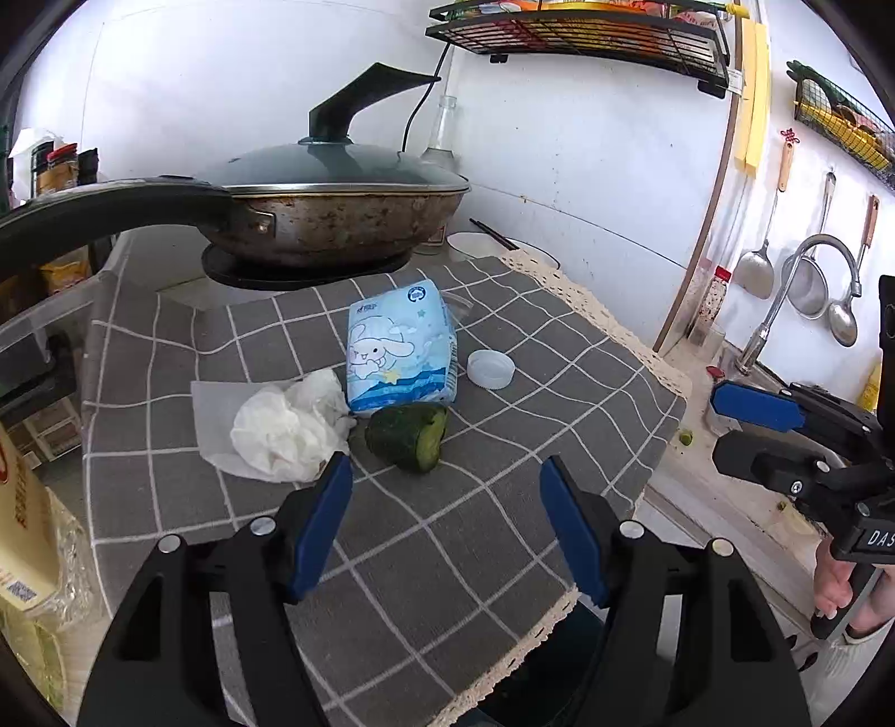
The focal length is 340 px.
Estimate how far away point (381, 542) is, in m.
0.112
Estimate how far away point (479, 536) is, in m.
0.125
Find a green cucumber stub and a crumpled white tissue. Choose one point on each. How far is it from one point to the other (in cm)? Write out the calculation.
Green cucumber stub: at (408, 437), depth: about 14.0 cm
Crumpled white tissue: at (286, 430), depth: about 14.0 cm
Offset in the image plane: about 5.6 cm
Depth offset = 14.0 - 14.0 = 0.0 cm
Straight-line distance = sqrt(offset in the image plane^2 + depth offset^2) = sqrt(5.6^2 + 0.0^2) = 5.6 cm
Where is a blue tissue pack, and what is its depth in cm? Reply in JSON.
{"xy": [397, 347], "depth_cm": 18.4}
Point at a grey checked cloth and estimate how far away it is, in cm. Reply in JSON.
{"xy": [503, 537], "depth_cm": 12.8}
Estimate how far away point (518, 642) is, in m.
0.097
